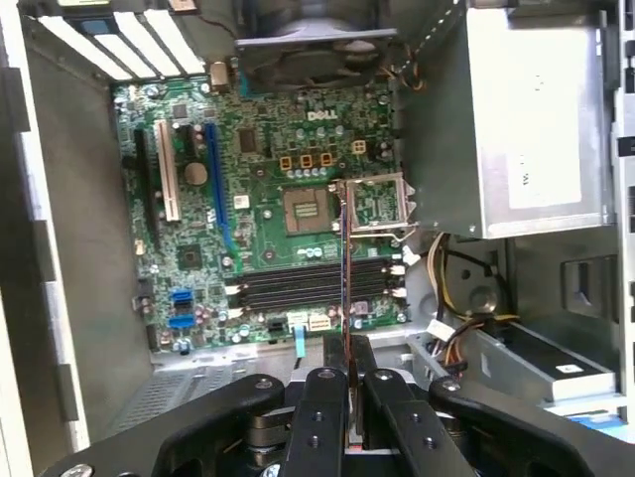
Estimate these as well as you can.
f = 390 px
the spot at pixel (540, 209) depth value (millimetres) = 229
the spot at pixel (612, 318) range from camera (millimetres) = 238
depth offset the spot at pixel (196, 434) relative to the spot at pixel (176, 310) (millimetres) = -269
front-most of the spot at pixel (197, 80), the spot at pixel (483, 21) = spot at pixel (483, 21)
